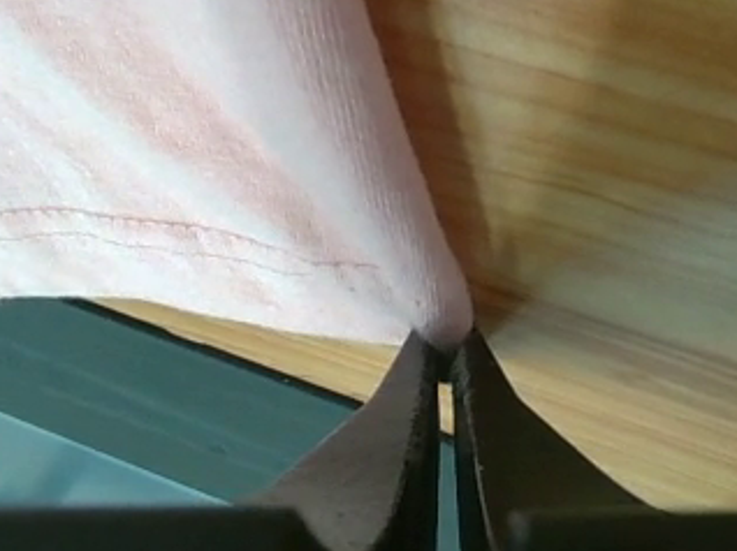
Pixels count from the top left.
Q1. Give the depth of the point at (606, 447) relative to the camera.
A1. 156 millimetres

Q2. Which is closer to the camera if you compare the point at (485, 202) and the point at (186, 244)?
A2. the point at (485, 202)

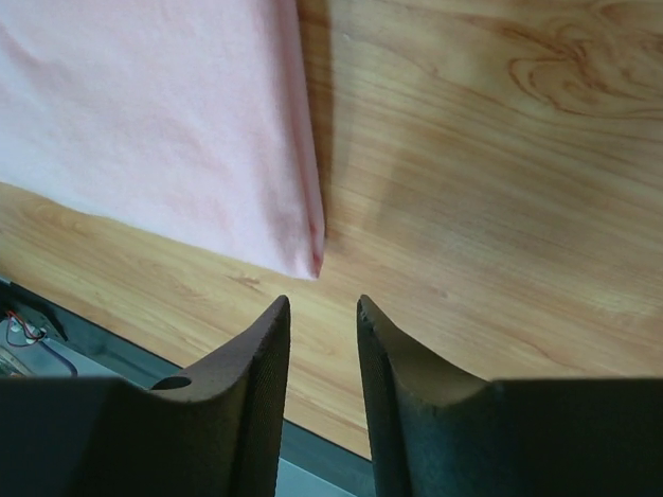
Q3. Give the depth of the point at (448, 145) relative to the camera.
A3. 128 millimetres

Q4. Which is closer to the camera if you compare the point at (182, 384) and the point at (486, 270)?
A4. the point at (182, 384)

